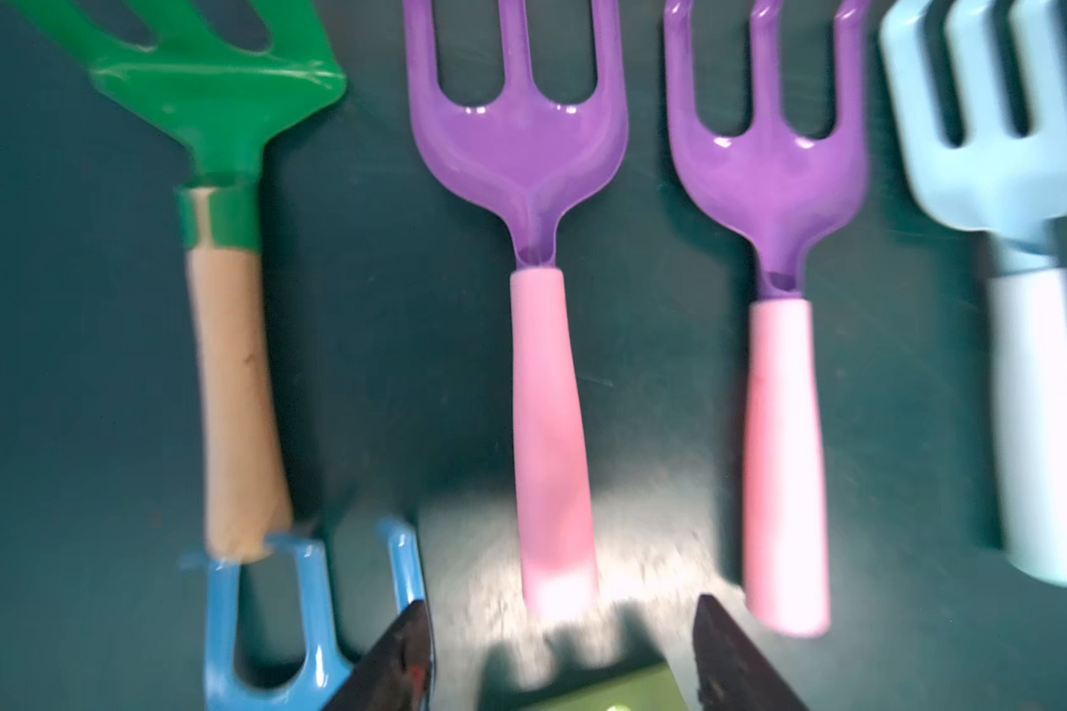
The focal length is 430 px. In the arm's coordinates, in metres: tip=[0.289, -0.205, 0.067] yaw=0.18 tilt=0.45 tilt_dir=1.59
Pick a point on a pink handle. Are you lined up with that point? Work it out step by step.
Pink handle: at (554, 449)
Going straight down, the gripper lands at: (555, 515)
Error right in the picture ≈ -0.001 m
Error up in the picture ≈ 0.019 m
Picture right, in the arm's axes = (cos(yaw), sin(yaw)) = (cos(0.18), sin(0.18)) = (0.984, 0.179)
Picture up, in the arm's axes = (-sin(yaw), cos(yaw)) = (-0.179, 0.984)
Move = error right · picture right + error up · picture up = -0.001 · (0.984, 0.179) + 0.019 · (-0.179, 0.984) = (-0.004, 0.019) m
Goal = tip + move = (0.289, -0.205) + (-0.004, 0.019) = (0.285, -0.186) m
Distance to move = √((-0.004)² + 0.019²) = 0.019 m
Lined up (within 0.02 m)? 0.019 < 0.02, so yes
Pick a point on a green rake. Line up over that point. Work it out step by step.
Green rake: at (222, 99)
Going straight down, the gripper lands at: (555, 515)
Error right in the picture ≈ -0.100 m
Error up in the picture ≈ 0.120 m
Picture right, in the arm's axes = (cos(yaw), sin(yaw)) = (cos(0.18), sin(0.18)) = (0.984, 0.179)
Picture up, in the arm's axes = (-sin(yaw), cos(yaw)) = (-0.179, 0.984)
Move = error right · picture right + error up · picture up = -0.100 · (0.984, 0.179) + 0.120 · (-0.179, 0.984) = (-0.120, 0.100) m
Goal = tip + move = (0.289, -0.205) + (-0.120, 0.100) = (0.169, -0.105) m
Distance to move = √((-0.120)² + 0.100²) = 0.156 m
Lined up to begin with (within 0.02 m)? 0.156 ≥ 0.02, so no
